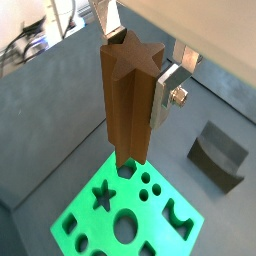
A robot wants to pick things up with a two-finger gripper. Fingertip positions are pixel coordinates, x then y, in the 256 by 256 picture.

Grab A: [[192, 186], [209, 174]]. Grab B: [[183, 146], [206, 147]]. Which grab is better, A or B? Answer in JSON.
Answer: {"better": "B", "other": "misses"}

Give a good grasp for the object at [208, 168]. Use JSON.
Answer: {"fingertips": [[199, 170], [209, 151]]}

